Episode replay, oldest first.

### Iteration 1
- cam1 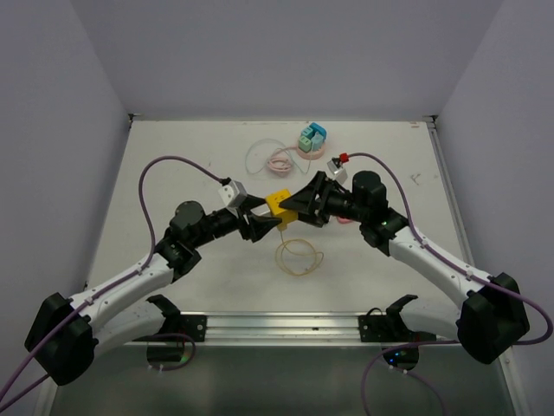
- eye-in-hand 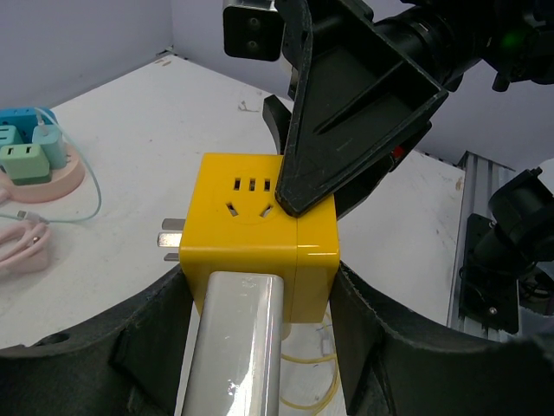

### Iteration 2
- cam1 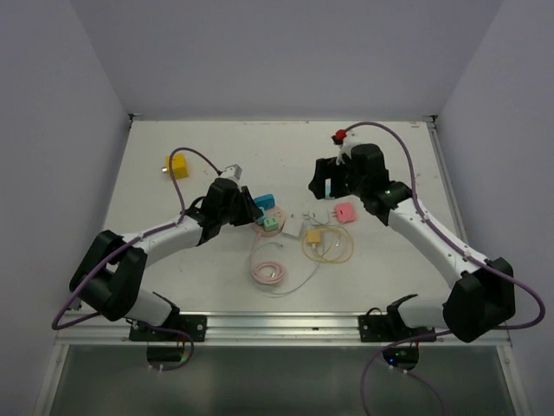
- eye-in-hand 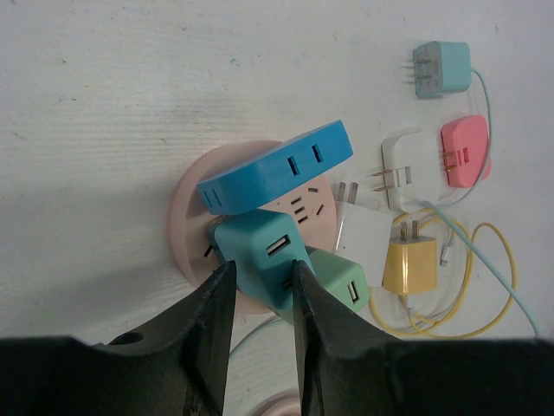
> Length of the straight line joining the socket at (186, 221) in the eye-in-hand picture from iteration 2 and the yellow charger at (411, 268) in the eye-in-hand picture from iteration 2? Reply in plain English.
~0.181 metres
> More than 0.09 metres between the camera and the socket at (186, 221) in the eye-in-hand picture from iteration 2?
yes
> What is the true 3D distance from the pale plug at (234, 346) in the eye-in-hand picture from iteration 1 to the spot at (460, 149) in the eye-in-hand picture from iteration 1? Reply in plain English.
I get 0.726 metres.
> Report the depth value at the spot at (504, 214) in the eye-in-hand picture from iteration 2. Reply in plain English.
The camera is 0.394 metres from the spot at (504, 214) in the eye-in-hand picture from iteration 2.
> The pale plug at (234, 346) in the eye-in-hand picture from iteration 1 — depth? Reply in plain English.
Estimated at 0.104 metres.
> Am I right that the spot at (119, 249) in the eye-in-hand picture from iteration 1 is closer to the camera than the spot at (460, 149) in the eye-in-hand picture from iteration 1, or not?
yes
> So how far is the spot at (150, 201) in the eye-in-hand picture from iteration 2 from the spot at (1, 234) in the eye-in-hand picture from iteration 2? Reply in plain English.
It comes to 0.066 metres.
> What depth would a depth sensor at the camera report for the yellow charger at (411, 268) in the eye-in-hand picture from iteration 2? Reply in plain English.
0.265 metres.
